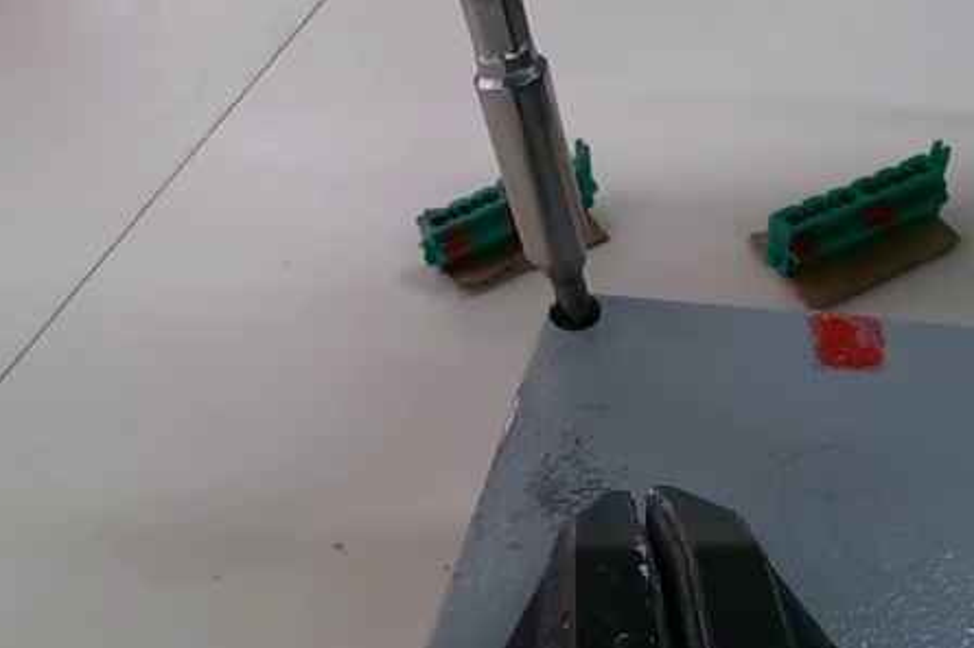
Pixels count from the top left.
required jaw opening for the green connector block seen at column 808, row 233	0.6 in
